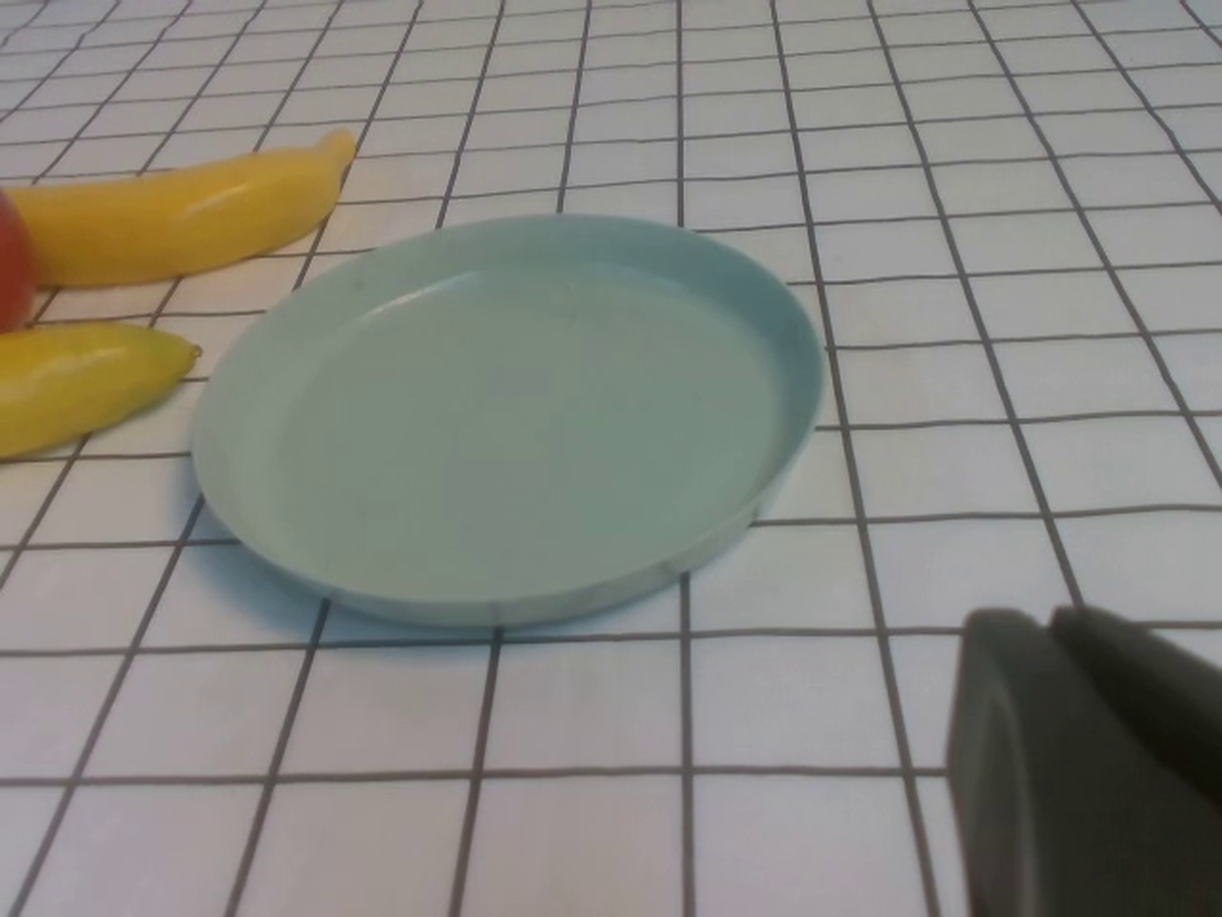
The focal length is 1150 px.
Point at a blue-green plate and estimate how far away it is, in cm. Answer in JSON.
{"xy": [506, 409], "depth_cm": 37.5}
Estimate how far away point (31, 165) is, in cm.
56.3
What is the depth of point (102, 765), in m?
0.28
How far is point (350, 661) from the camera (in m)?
0.30
